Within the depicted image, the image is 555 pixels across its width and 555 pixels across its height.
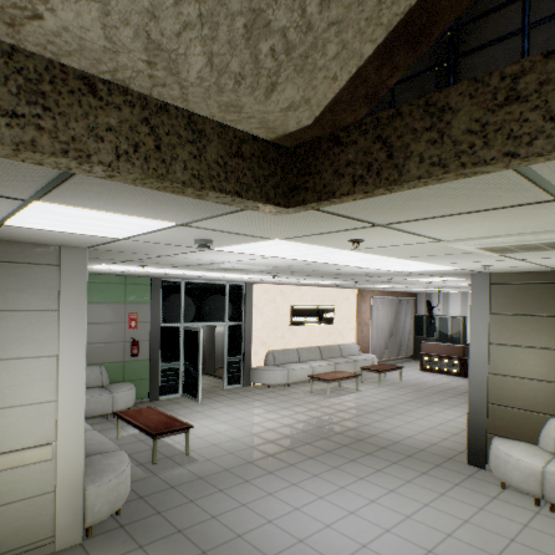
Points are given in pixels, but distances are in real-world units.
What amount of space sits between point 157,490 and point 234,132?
5.34 m

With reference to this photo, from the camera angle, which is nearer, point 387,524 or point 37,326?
point 37,326

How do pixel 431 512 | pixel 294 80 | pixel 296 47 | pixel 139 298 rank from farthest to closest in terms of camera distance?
pixel 139 298, pixel 431 512, pixel 294 80, pixel 296 47

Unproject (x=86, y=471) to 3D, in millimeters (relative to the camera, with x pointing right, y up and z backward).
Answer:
(-2321, -2354, -4462)

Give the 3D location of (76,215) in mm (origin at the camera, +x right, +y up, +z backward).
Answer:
(-1349, 409, -2551)

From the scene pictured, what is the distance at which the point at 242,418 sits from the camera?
8997 millimetres

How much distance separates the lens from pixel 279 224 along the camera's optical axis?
9.41 ft

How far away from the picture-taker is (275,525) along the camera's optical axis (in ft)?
15.5

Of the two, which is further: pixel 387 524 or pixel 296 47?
pixel 387 524

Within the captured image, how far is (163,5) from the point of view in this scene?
3.73ft

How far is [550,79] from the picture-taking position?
130 centimetres

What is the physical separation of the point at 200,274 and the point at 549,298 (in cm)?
614

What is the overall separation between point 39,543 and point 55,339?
216cm

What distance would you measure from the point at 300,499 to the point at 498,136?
538cm

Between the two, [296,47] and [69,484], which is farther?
[69,484]

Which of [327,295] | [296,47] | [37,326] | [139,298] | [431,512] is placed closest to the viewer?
[296,47]

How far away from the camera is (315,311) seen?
14940mm

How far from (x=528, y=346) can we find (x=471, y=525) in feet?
9.70

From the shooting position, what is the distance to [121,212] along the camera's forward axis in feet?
8.03

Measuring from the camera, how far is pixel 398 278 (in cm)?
896

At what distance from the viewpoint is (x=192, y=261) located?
226 inches

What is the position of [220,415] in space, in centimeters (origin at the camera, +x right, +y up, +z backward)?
(-137, -329, -920)

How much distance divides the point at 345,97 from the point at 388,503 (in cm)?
554
